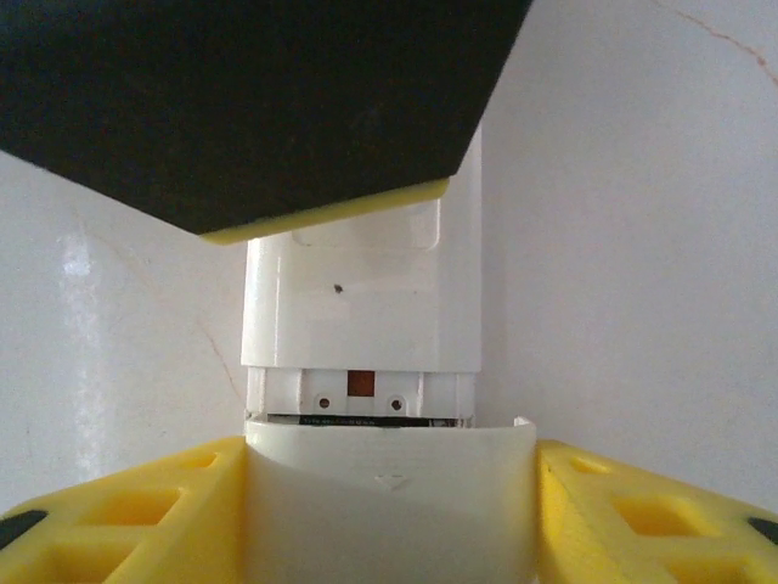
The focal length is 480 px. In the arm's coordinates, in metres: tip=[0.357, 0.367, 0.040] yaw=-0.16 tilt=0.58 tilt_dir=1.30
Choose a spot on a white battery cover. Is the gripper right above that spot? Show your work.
White battery cover: at (390, 486)
Spot straight below the gripper: (393, 462)
Error right in the image ≈ -0.002 m
Error up in the image ≈ -0.001 m
Image right, in the arm's axes = (cos(yaw), sin(yaw)) = (cos(-0.16), sin(-0.16)) = (0.987, -0.159)
Image up, in the arm's axes = (-sin(yaw), cos(yaw)) = (0.159, 0.987)
Move = error right · image right + error up · image up = -0.002 · (0.987, -0.159) + (-0.001) · (0.159, 0.987) = (-0.002, -0.001) m
Target = tip + move = (0.357, 0.367) + (-0.002, -0.001) = (0.355, 0.366) m
Length of the move = √((-0.002)² + (-0.001)²) = 0.002 m
Lined up (within 0.02 m)? 0.002 < 0.02, so yes
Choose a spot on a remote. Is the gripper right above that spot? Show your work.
Remote: at (365, 315)
Spot straight below the gripper: (393, 462)
Error right in the image ≈ -0.007 m
Error up in the image ≈ 0.029 m
Image right, in the arm's axes = (cos(yaw), sin(yaw)) = (cos(-0.16), sin(-0.16)) = (0.987, -0.159)
Image up, in the arm's axes = (-sin(yaw), cos(yaw)) = (0.159, 0.987)
Move = error right · image right + error up · image up = -0.007 · (0.987, -0.159) + 0.029 · (0.159, 0.987) = (-0.002, 0.030) m
Target = tip + move = (0.357, 0.367) + (-0.002, 0.030) = (0.355, 0.397) m
Length of the move = √((-0.002)² + 0.030²) = 0.030 m
Lined up (within 0.02 m)? 0.030 ≥ 0.02, so no
